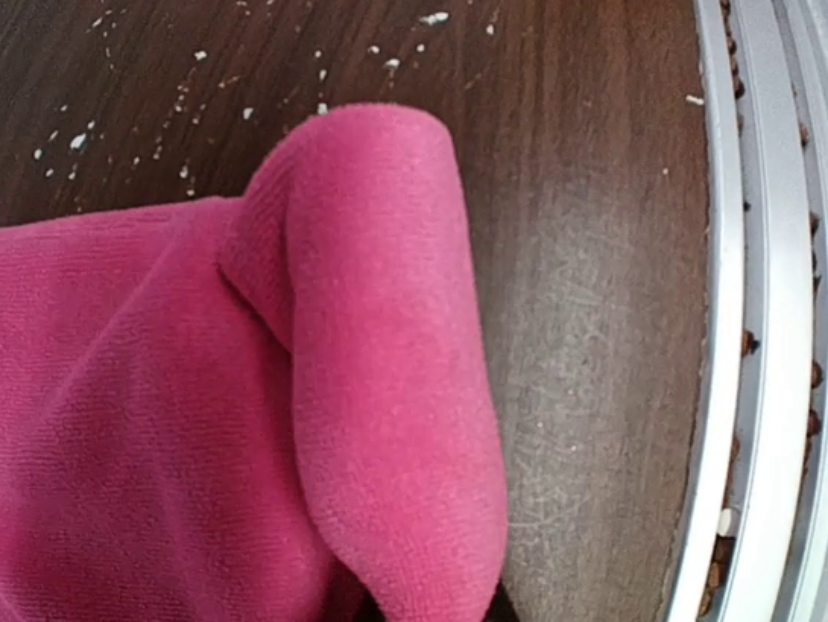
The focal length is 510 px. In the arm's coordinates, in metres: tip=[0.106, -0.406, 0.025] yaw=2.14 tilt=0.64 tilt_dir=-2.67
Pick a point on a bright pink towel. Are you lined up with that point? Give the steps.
Bright pink towel: pixel (211, 415)
Spot straight below the gripper: (434, 590)
Gap right in the image ≈ -0.044 m
Gap up in the image ≈ 0.034 m
Image right, in the arm's axes = (cos(yaw), sin(yaw)) = (cos(2.14), sin(2.14)) = (-0.539, 0.842)
Image up, in the arm's axes = (-sin(yaw), cos(yaw)) = (-0.842, -0.539)
Move = gap right × image right + gap up × image up = -0.044 × (-0.539, 0.842) + 0.034 × (-0.842, -0.539) = (-0.005, -0.055) m
Goal = tip + move = (0.106, -0.406) + (-0.005, -0.055) = (0.101, -0.461) m
Length of the move = √((-0.005)² + (-0.055)²) = 0.055 m
Lined up (within 0.02 m)? 0.055 ≥ 0.02, so no
